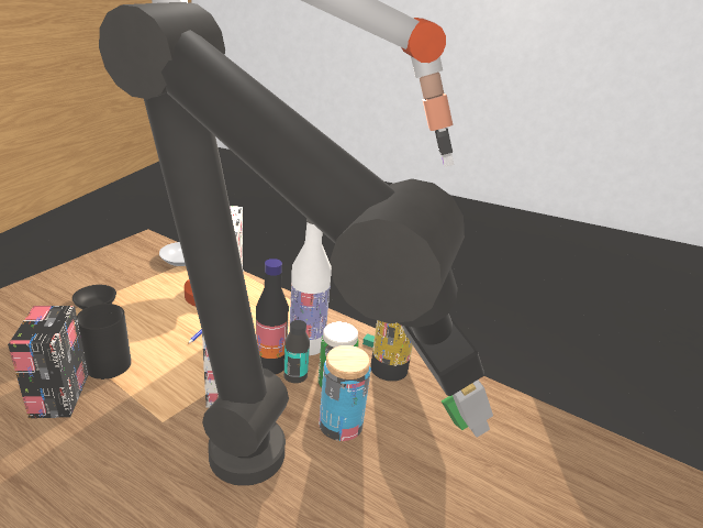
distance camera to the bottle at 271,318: 97 cm
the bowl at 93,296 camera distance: 119 cm
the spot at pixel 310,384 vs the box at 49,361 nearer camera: The box at 49,361
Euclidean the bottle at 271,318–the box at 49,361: 36 cm
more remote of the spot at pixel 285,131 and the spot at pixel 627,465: The spot at pixel 627,465
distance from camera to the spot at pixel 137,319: 115 cm
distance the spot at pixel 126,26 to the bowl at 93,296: 80 cm
